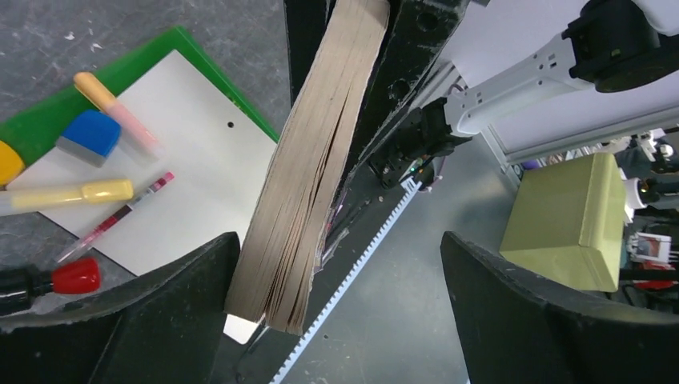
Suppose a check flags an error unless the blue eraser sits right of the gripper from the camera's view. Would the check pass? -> No
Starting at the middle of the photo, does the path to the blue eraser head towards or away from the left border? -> Towards
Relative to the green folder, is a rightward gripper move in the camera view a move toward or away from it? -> Away from
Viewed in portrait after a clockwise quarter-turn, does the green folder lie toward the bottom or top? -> Top
